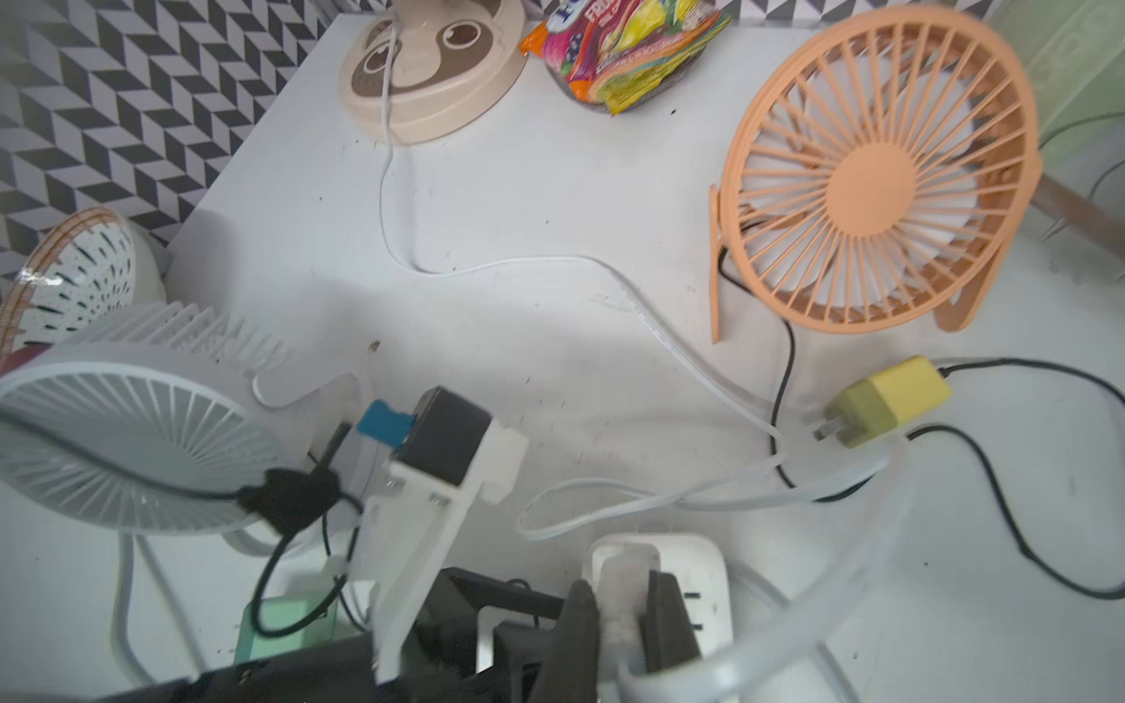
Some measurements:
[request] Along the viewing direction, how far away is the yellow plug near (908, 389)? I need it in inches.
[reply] 7.6
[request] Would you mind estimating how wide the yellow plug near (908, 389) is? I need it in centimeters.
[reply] 2.7
